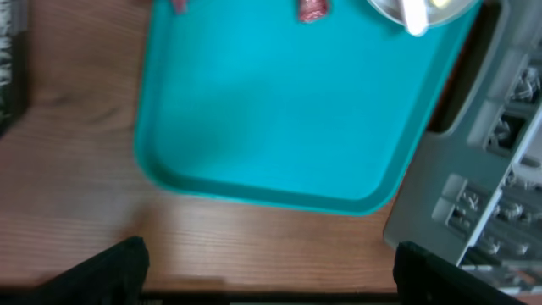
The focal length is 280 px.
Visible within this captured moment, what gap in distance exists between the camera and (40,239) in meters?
0.261

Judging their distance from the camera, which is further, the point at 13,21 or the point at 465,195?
the point at 465,195

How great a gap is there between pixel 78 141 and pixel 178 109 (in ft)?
0.299

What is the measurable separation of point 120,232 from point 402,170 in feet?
1.075

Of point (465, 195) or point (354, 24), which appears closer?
point (354, 24)

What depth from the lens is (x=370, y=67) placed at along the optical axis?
293 millimetres

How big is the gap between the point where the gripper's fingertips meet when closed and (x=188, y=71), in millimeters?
198

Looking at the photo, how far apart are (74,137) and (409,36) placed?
345mm

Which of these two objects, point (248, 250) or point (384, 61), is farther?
point (248, 250)

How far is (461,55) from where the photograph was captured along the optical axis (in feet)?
1.054

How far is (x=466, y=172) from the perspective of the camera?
0.972 feet

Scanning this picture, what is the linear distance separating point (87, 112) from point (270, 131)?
166 mm

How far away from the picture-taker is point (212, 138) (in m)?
0.272

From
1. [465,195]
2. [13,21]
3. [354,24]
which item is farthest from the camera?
[465,195]

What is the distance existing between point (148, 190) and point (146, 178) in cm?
1.3

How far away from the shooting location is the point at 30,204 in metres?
0.248

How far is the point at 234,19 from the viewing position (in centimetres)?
24.1

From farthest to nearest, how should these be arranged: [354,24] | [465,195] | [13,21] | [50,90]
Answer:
[465,195]
[354,24]
[50,90]
[13,21]

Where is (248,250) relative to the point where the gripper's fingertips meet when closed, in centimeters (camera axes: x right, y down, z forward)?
(-2.7, 8.4, 23.9)

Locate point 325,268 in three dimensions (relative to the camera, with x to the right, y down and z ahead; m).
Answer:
(0.075, 0.159, 0.381)

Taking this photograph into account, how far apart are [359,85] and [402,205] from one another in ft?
0.573

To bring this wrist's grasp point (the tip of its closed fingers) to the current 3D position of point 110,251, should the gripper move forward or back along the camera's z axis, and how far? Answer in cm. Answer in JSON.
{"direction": "back", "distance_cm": 1.8}

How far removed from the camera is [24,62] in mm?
210

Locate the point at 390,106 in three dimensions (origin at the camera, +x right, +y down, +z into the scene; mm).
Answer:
(138, -54, 318)

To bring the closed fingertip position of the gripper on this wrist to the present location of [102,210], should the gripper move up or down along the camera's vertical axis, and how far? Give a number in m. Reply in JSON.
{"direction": "down", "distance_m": 0.023}

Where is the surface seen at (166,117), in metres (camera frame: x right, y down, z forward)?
(-0.097, -0.033, 0.253)

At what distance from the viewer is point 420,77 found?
316 mm
